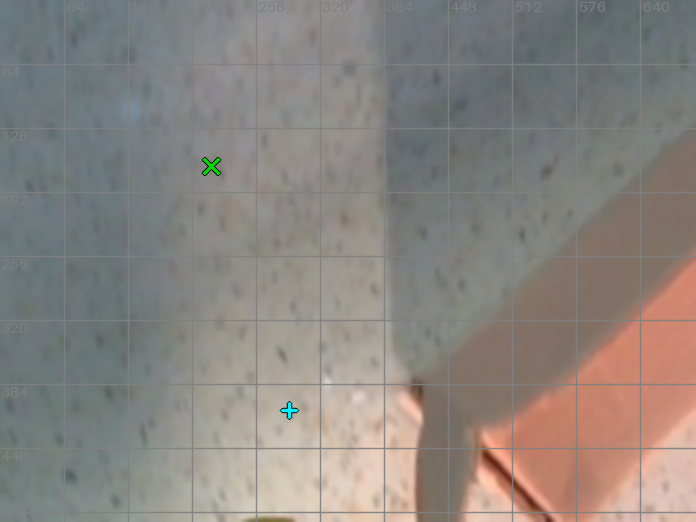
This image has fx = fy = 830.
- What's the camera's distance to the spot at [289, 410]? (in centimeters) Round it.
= 26
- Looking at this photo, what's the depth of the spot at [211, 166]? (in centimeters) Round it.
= 28
